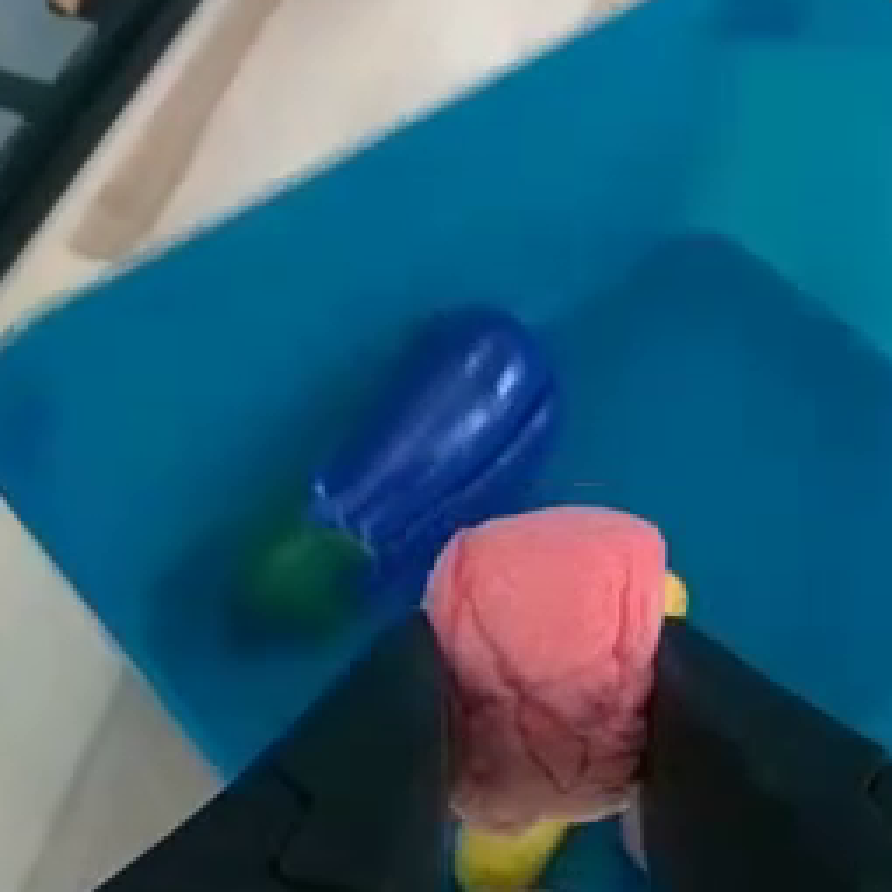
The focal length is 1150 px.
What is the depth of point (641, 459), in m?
0.235
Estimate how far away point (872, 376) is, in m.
0.250
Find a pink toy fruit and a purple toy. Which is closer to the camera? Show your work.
Pink toy fruit: at (547, 655), depth ~ 10.0 cm
Purple toy: at (435, 428), depth ~ 19.7 cm
Compare the depths: 10.0 < 19.7
Closer: pink toy fruit
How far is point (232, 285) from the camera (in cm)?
17.8
